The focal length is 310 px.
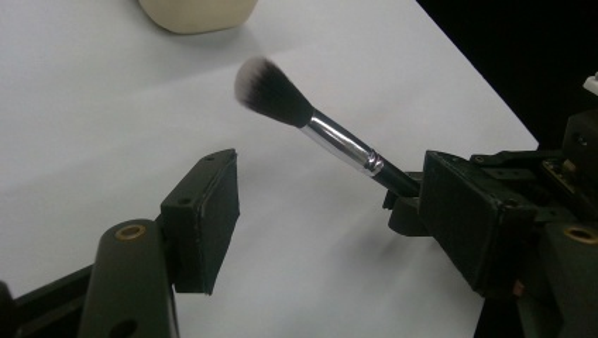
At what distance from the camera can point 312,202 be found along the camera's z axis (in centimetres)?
20.8

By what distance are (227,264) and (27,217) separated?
9.0 cm

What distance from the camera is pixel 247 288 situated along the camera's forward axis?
163mm

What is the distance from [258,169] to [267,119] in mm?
42

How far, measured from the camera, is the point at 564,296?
0.179 ft

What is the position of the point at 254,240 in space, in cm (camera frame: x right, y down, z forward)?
(-2.6, 4.1, 17.6)

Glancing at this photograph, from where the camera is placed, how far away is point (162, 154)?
6.76 inches

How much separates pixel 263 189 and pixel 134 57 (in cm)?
11.5

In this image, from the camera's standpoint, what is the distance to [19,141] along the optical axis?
14.1cm

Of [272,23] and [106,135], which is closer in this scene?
[106,135]

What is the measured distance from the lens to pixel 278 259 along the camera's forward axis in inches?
7.02

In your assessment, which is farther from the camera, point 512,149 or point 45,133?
point 512,149

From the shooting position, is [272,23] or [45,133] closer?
[45,133]

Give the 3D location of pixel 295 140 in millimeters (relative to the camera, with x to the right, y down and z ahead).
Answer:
(-3, -21, 224)

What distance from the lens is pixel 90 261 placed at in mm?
135

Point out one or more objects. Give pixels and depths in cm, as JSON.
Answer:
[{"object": "brush", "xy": [282, 99], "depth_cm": 12.0}]

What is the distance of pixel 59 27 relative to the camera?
17.4 centimetres

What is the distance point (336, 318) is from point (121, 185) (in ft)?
0.459
